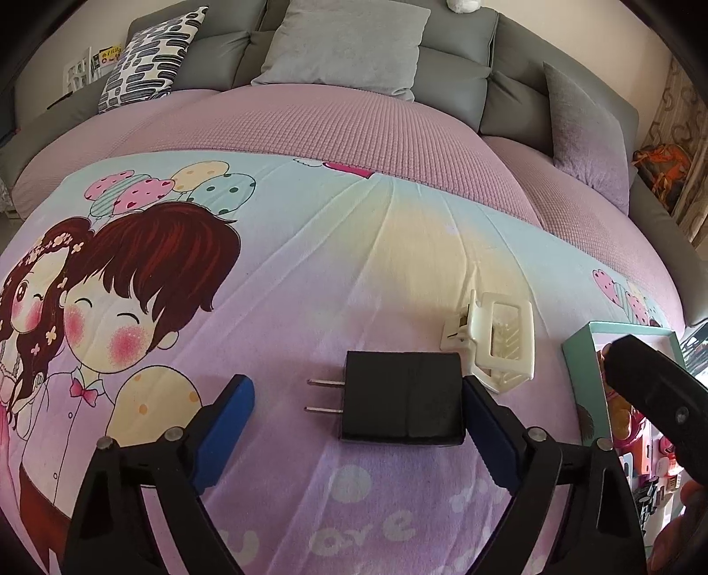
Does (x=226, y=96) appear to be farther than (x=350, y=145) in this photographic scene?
Yes

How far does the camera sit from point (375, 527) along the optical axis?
0.292ft

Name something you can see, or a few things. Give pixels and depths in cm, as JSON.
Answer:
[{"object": "black charger", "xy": [403, 398], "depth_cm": 10.5}, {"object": "cartoon bedsheet", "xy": [275, 274], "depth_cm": 15.2}]

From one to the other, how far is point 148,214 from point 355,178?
18.4 centimetres

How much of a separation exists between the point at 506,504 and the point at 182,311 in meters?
0.204

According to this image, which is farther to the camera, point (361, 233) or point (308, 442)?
point (361, 233)

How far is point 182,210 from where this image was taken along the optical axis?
17.0 cm

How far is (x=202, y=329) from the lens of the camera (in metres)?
0.125

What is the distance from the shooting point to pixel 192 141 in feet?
0.900

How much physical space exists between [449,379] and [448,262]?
0.100m

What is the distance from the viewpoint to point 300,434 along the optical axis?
108mm

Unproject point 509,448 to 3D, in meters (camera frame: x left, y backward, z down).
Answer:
(-0.048, -0.065, 0.044)

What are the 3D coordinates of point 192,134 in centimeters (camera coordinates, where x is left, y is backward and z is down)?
(23.4, -28.9, -25.0)

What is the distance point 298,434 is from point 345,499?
3.6 centimetres

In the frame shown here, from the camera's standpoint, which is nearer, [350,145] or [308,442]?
[308,442]

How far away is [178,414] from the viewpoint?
0.101m

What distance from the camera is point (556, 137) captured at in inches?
19.08

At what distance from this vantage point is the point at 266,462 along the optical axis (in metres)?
0.098
